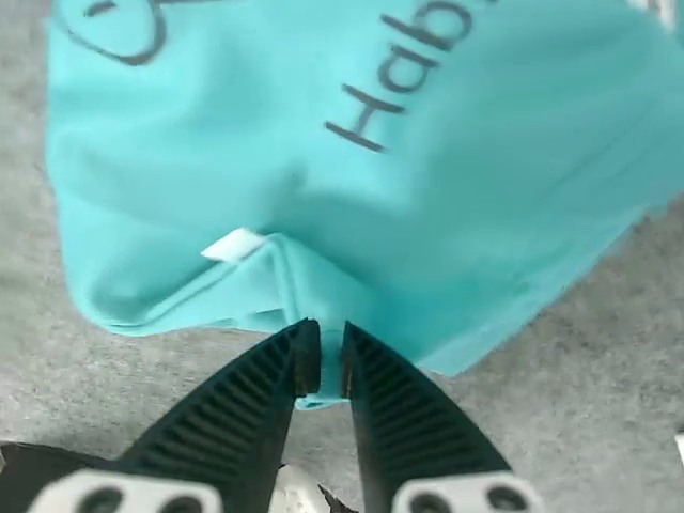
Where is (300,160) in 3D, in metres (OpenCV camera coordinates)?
(-0.016, -0.030, 0.150)

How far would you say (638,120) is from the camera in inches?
5.40

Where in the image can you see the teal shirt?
[322,160]

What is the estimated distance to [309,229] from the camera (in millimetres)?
160

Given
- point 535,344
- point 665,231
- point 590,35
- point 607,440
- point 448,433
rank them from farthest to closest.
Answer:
point 607,440 → point 535,344 → point 665,231 → point 590,35 → point 448,433

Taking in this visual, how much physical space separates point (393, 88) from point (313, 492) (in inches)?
8.80

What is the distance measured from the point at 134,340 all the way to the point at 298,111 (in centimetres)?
14.3

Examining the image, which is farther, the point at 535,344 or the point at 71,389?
the point at 71,389

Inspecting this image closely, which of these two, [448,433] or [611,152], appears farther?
[611,152]

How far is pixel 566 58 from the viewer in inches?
5.15

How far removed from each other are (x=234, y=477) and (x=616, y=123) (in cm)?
13.4

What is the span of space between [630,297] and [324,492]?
7.63 inches

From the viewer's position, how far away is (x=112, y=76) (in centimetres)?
13.8

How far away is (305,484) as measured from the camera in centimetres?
26.5

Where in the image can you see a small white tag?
[233,246]

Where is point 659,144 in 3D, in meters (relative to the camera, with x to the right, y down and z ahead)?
(0.089, -0.033, 0.140)

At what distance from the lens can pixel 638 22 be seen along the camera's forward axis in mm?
126

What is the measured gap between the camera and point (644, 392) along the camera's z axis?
21.4 centimetres

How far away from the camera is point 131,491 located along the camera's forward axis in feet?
0.234
